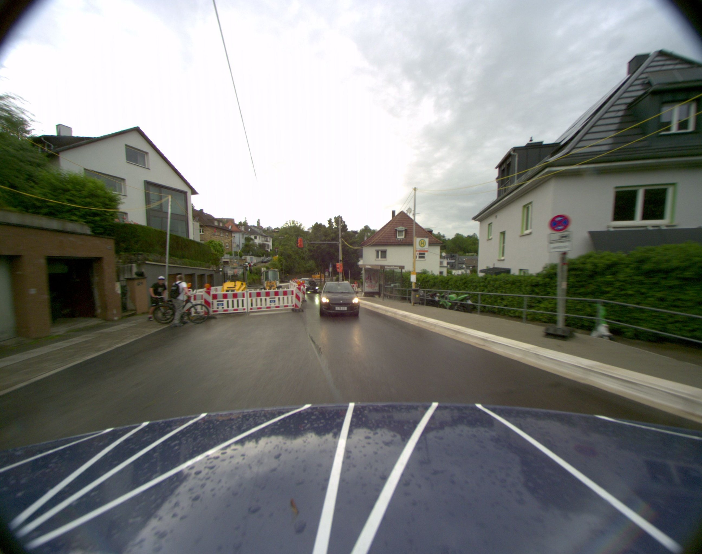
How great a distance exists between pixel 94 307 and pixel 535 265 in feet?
56.5

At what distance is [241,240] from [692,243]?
8597 centimetres

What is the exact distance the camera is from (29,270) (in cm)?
640

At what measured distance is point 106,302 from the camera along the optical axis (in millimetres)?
9149

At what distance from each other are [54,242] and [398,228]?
3078 centimetres

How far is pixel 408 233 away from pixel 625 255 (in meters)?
26.1

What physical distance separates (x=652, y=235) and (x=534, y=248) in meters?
3.19

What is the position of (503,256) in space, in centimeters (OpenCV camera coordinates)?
(908, -139, 1478)

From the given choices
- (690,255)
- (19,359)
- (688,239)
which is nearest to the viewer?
(19,359)

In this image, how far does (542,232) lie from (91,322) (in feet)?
57.2

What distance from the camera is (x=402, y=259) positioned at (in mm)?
33069

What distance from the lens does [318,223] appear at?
32126mm

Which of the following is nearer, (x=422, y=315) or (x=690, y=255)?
(x=690, y=255)

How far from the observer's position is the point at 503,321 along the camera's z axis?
10472 millimetres

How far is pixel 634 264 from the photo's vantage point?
6748 millimetres

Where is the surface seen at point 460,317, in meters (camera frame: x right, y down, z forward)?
(4.17, 1.48, 9.51)

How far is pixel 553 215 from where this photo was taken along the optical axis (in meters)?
9.06

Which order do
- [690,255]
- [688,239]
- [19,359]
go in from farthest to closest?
[688,239]
[690,255]
[19,359]

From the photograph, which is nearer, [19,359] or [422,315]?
[19,359]

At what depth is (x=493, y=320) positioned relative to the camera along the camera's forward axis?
35.3 feet

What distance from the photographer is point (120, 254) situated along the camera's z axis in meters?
12.1

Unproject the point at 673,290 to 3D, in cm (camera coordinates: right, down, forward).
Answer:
(787, 28, 603)

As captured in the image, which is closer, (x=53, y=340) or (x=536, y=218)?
(x=53, y=340)
